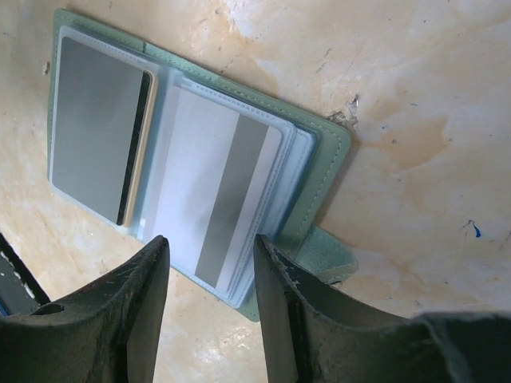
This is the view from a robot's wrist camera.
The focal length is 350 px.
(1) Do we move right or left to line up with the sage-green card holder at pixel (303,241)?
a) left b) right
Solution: b)
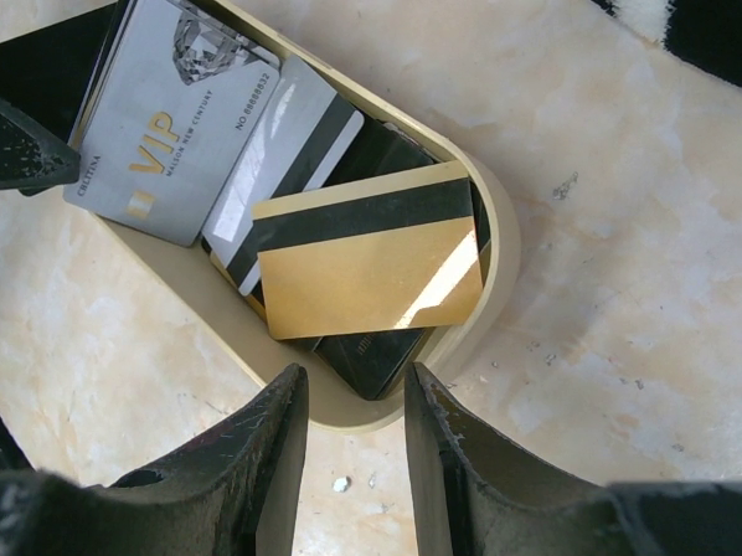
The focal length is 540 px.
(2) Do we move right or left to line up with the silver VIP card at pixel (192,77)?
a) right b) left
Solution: b)
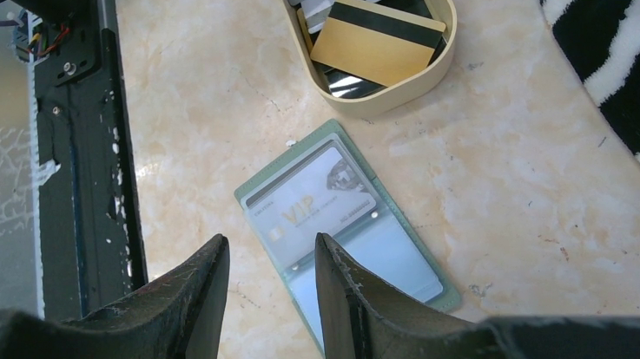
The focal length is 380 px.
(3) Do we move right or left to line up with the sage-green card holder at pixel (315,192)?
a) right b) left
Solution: a)
